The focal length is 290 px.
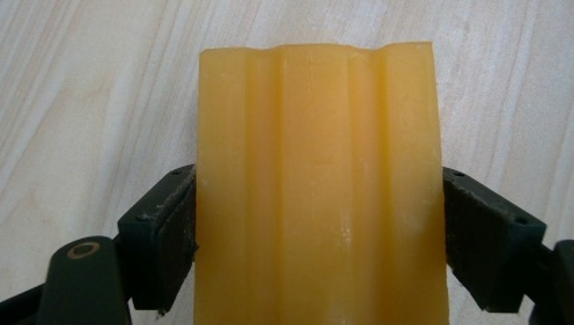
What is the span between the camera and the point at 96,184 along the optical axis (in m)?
0.118

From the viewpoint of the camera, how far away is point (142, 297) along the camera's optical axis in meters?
0.068

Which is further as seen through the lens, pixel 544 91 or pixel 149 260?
pixel 544 91

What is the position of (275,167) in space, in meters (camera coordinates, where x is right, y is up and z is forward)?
(-0.003, -0.001, 0.076)

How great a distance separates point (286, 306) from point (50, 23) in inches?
5.89

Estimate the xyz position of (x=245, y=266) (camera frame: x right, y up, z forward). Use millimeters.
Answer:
(-11, -26, 75)

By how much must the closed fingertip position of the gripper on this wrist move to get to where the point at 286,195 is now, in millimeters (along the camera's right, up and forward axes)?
(-10, -1, -39)

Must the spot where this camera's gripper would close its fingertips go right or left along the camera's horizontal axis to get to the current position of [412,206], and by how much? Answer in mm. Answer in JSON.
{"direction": "right", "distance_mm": 23}

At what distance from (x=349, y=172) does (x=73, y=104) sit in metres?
0.118

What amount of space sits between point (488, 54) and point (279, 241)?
111mm

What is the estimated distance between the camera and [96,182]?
0.388 feet

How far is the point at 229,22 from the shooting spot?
0.401 feet

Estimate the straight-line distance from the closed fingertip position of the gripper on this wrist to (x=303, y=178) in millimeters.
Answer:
39

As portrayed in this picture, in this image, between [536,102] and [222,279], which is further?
[536,102]

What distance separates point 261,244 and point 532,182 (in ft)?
0.348

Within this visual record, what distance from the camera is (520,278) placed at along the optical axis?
6.5cm

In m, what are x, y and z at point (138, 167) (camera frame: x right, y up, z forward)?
(-0.060, -0.002, 0.118)

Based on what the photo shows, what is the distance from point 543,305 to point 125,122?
0.141 metres

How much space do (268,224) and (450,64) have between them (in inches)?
3.83

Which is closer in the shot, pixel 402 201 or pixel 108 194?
pixel 402 201

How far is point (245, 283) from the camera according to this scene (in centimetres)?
7.4

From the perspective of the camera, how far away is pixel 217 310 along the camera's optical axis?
75 millimetres

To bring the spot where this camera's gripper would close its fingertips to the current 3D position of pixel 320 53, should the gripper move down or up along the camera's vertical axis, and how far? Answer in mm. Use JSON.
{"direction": "up", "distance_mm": 36}

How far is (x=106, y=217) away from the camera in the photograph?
0.383ft

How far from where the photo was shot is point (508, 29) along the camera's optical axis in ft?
0.381
